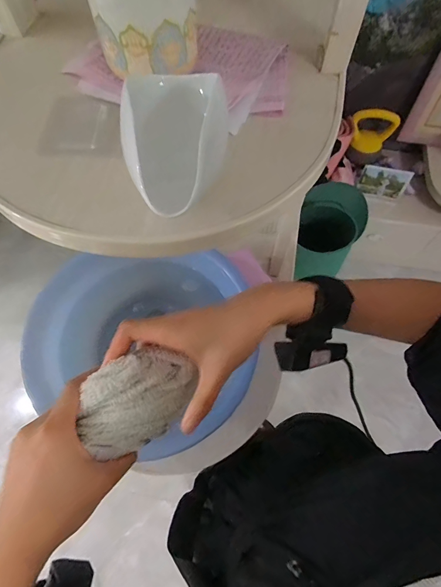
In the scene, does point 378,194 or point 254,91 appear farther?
point 378,194

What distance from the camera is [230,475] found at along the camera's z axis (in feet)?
1.533

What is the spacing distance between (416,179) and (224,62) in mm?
1354

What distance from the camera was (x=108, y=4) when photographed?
0.222 meters

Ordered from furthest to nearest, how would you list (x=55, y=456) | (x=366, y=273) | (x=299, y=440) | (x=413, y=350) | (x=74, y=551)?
(x=366, y=273)
(x=74, y=551)
(x=299, y=440)
(x=413, y=350)
(x=55, y=456)

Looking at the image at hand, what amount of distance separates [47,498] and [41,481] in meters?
0.013

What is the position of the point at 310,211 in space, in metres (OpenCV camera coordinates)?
(0.258, -0.234, 0.970)

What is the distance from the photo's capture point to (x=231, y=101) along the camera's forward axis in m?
0.261

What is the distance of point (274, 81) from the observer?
0.905 ft

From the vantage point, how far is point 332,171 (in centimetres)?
140.0

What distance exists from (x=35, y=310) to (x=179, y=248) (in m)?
0.320

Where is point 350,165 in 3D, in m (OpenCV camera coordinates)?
(0.539, -0.532, 1.405)

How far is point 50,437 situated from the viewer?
25.0 cm

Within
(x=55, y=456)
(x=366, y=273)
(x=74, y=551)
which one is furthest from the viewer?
(x=366, y=273)

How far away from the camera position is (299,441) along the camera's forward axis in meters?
0.460

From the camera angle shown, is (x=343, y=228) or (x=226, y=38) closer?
(x=226, y=38)

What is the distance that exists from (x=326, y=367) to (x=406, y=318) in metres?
1.071

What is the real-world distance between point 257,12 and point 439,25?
1186 millimetres

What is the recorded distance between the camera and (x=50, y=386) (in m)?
0.426

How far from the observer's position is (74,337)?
0.471 m

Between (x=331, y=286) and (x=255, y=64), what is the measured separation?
200 mm

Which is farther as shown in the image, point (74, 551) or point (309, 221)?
point (74, 551)

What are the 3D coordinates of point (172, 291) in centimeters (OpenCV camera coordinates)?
(-7.2, -0.3, 50.7)
